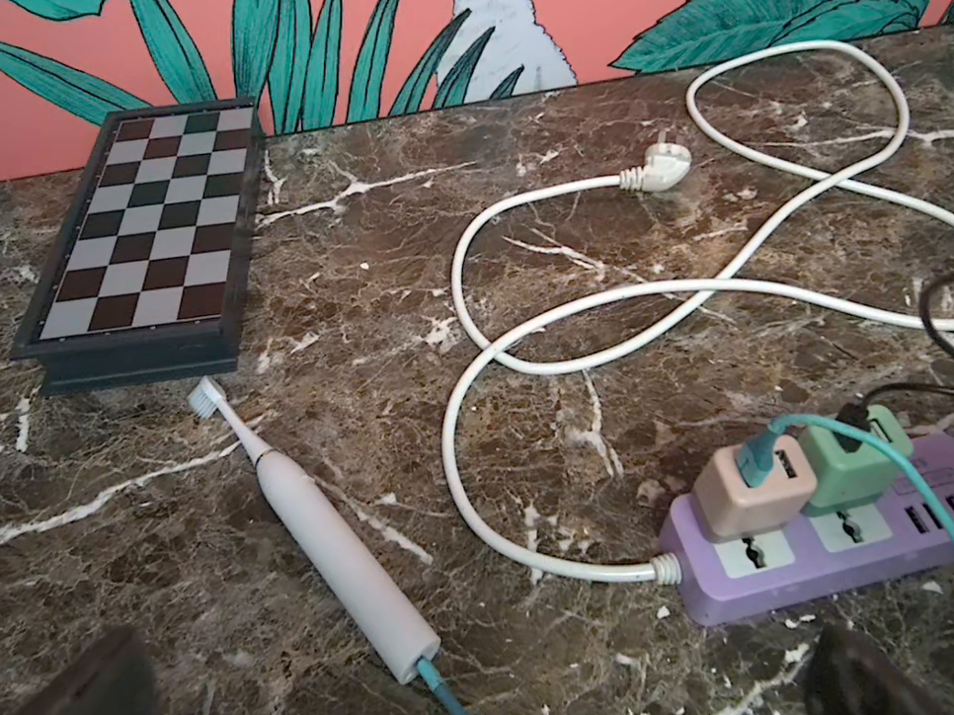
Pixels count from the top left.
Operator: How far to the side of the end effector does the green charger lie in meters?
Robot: right 0.167
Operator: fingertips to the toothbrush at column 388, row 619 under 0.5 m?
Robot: Yes
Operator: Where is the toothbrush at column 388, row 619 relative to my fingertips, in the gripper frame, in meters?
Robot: left 0.039, down 0.180, forward 0.146
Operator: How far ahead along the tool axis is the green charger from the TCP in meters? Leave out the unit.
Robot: 0.161
